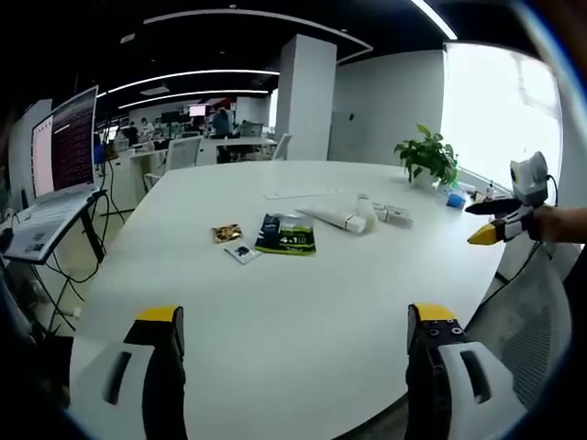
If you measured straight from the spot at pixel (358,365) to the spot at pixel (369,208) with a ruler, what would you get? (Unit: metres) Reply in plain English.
It comes to 0.39 meters.
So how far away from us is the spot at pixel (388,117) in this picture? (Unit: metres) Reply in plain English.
2.53 meters from the camera.
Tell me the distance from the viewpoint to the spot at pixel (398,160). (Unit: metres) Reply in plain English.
Looks like 2.56 meters.
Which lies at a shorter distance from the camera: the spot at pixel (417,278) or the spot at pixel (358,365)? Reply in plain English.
The spot at pixel (358,365), by the look of it.
